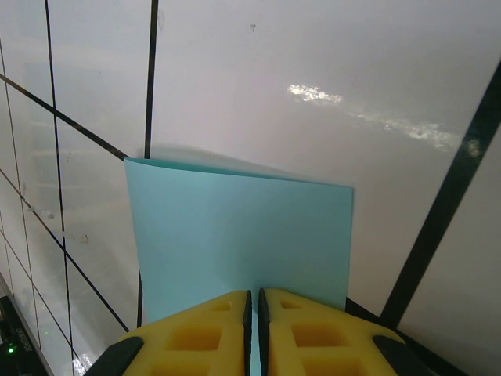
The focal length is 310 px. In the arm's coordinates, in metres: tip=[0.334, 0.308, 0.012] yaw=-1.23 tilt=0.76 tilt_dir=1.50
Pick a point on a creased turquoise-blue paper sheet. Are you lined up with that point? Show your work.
Creased turquoise-blue paper sheet: pixel (218, 231)
Spot straight below the gripper: (260, 303)
Error right in the image ≈ -0.018 m
Error up in the image ≈ 0.019 m
Image right, in the arm's axes = (cos(yaw), sin(yaw)) = (cos(-1.23), sin(-1.23)) = (0.334, -0.942)
Image up, in the arm's axes = (-sin(yaw), cos(yaw)) = (0.942, 0.334)
Move = error right × image right + error up × image up = -0.018 × (0.334, -0.942) + 0.019 × (0.942, 0.334) = (0.012, 0.023) m
New position = tip + move = (0.334, 0.308) + (0.012, 0.023) = (0.346, 0.331) m
Distance to move = √(0.012² + 0.023²) = 0.026 m
Lined up (within 0.02 m)? 0.026 ≥ 0.02, so no
